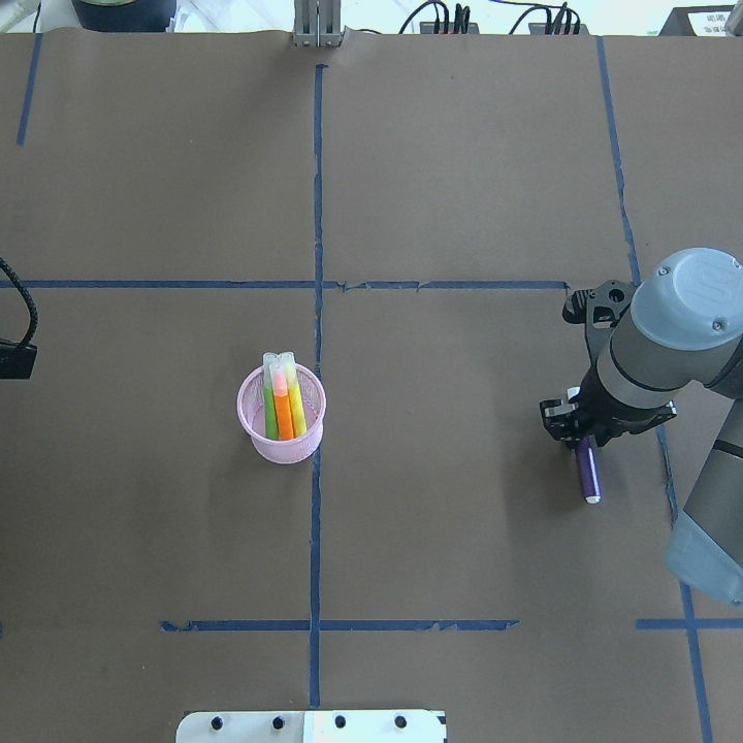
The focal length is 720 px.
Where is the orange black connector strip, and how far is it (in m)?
(448, 26), 1.122 m
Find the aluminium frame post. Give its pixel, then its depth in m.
(315, 23), 0.994 m
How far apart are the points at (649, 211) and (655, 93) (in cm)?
19.9
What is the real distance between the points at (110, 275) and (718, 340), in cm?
68.0
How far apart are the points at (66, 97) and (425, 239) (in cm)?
52.8
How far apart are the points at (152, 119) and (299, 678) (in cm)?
73.4
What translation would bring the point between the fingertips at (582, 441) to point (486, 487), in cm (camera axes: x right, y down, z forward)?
-11.3, 5.1, -1.4
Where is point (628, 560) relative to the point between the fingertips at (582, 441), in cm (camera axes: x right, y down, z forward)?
3.8, 12.7, -3.7
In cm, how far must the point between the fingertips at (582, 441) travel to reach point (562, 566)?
14.2
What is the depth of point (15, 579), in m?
0.771
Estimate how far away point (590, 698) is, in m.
0.735
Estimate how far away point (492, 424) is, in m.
0.837
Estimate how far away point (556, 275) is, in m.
0.903
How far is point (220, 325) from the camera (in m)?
0.879
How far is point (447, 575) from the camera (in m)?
0.780
